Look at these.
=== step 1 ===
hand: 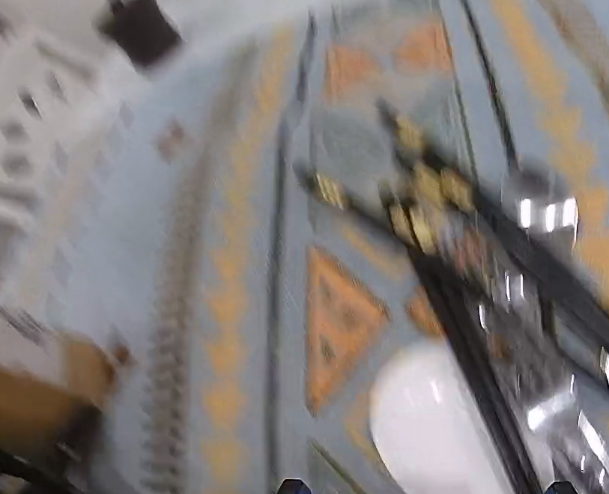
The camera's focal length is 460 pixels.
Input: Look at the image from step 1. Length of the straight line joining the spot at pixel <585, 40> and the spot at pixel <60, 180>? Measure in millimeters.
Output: Around 552 millimeters
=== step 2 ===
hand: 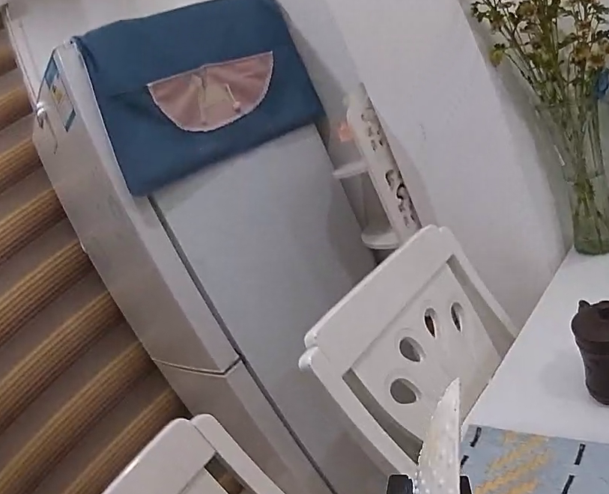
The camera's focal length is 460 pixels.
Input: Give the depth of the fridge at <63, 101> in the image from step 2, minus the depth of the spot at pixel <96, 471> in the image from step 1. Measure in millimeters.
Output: 600 millimeters
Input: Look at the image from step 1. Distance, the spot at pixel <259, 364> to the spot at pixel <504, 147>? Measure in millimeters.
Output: Around 172 millimeters
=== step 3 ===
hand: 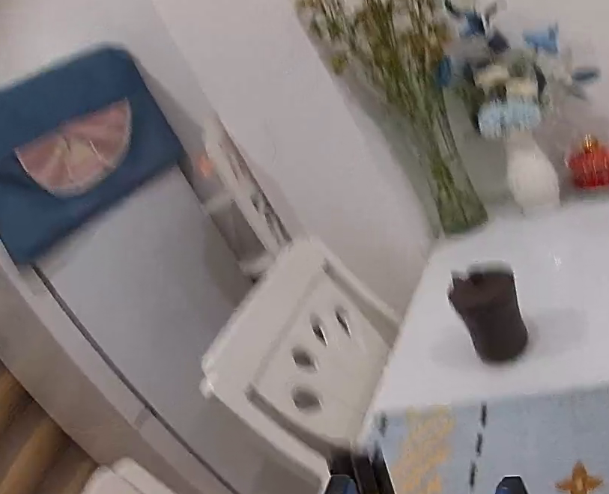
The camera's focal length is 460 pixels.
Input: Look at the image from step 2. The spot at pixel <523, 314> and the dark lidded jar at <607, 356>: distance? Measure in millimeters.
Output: Around 445 millimeters
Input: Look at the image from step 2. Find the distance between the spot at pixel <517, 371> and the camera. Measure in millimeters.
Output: Around 536 millimeters
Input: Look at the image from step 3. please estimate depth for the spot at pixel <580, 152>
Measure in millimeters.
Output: Around 731 millimeters
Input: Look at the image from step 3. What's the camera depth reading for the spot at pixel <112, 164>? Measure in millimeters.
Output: Around 982 millimeters
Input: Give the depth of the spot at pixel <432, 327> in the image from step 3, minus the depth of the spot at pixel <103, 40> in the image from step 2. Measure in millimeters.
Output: -222 millimeters
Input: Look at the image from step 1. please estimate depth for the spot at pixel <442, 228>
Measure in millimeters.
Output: Around 219 millimeters
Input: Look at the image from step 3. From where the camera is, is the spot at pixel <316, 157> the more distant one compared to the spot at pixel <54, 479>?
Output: No
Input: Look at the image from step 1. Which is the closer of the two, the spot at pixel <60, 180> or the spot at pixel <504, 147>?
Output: The spot at pixel <504, 147>
